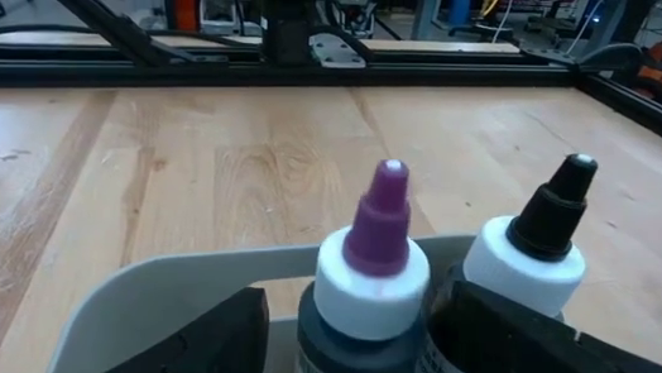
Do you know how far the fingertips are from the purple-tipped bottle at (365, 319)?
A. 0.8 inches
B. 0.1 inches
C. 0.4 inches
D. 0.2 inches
A. 0.8 inches
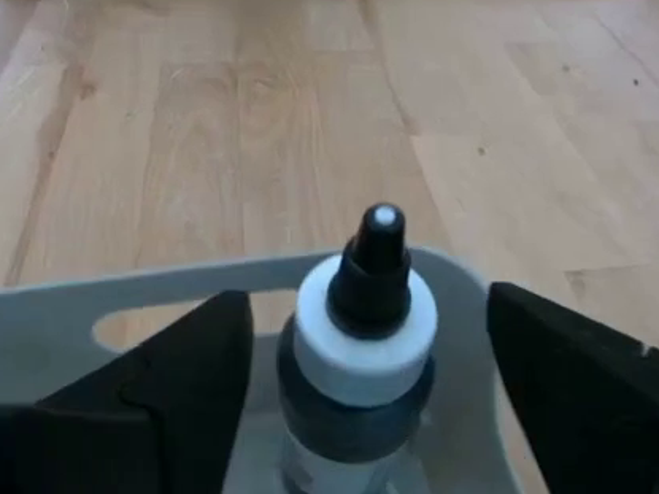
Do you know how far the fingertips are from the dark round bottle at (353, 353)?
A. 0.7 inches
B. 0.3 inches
A. 0.7 inches
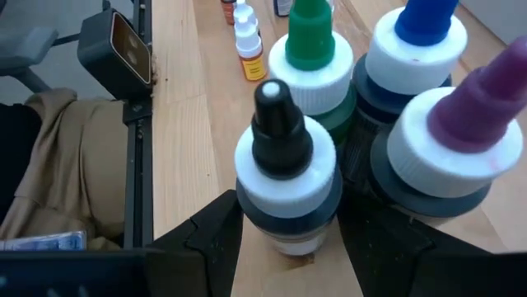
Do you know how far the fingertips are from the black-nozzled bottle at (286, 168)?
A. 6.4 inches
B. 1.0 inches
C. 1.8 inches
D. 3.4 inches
C. 1.8 inches
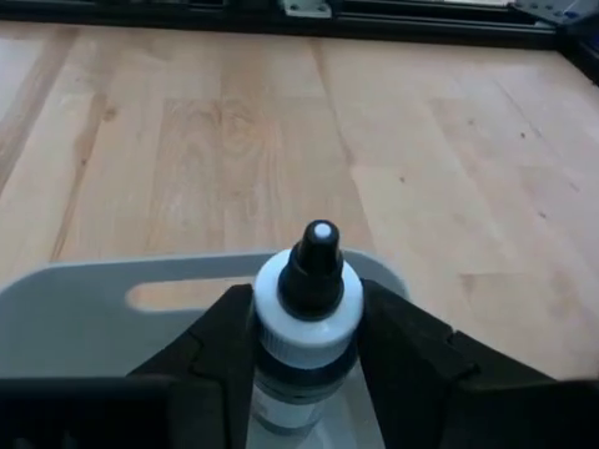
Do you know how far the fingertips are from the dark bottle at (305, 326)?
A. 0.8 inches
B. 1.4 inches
A. 0.8 inches
